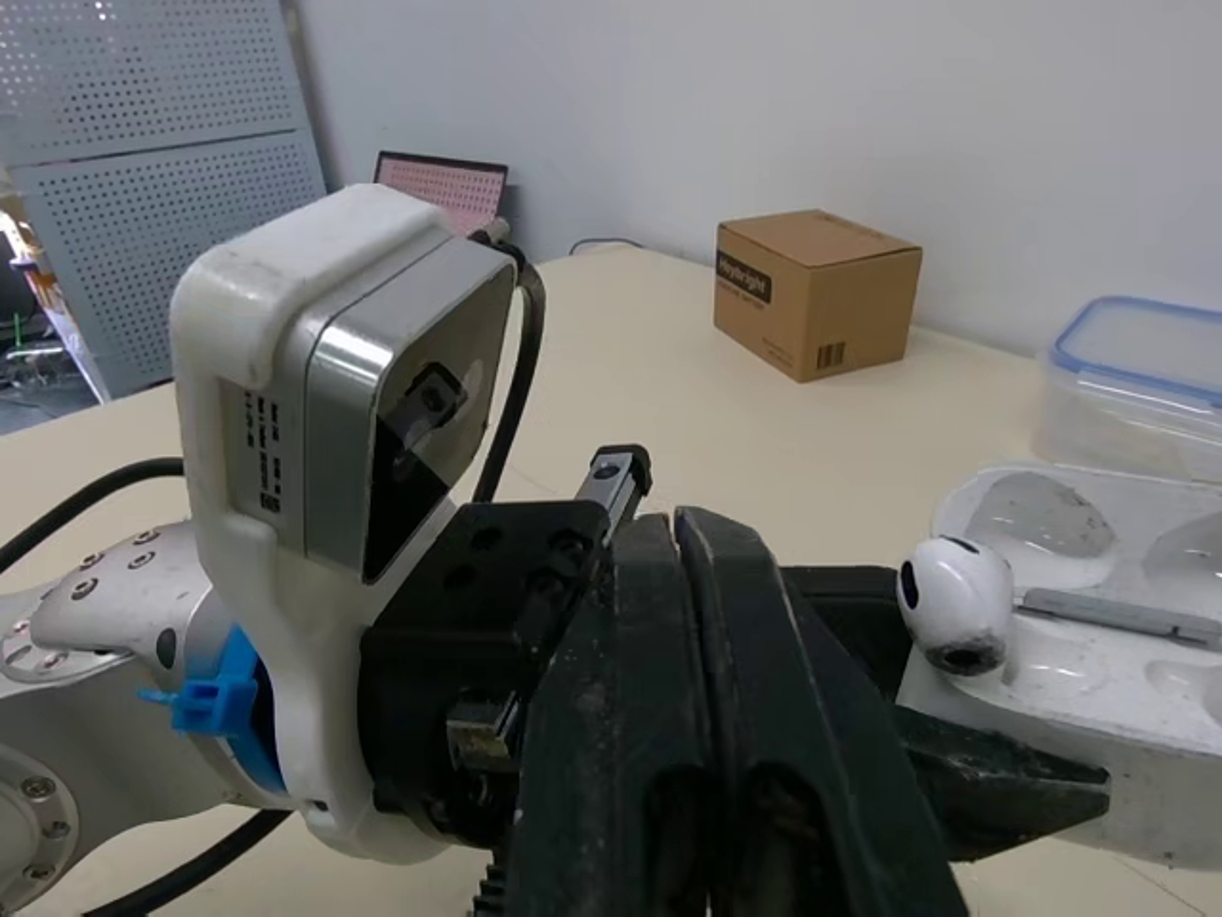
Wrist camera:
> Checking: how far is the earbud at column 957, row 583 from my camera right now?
10.2 centimetres
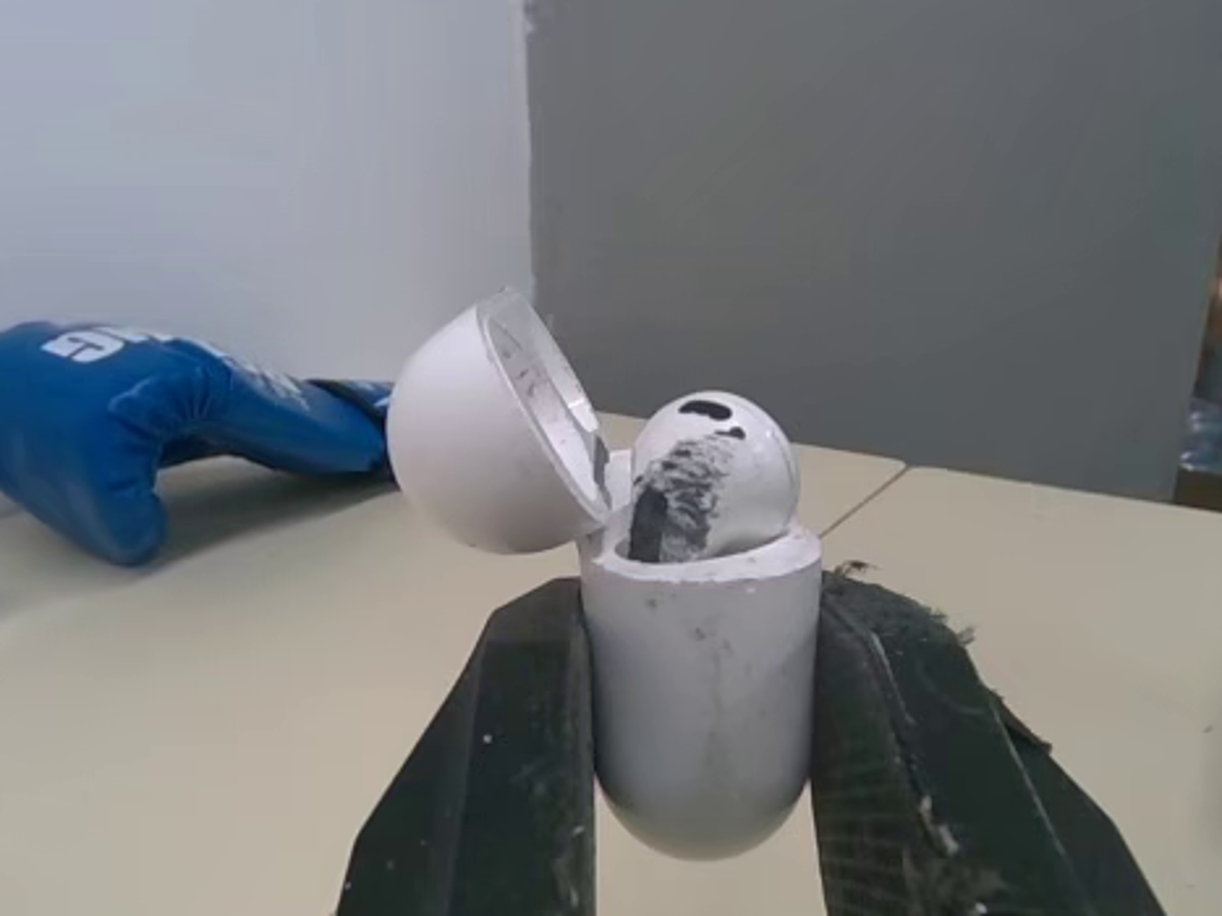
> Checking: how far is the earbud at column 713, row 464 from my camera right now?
8.2 centimetres
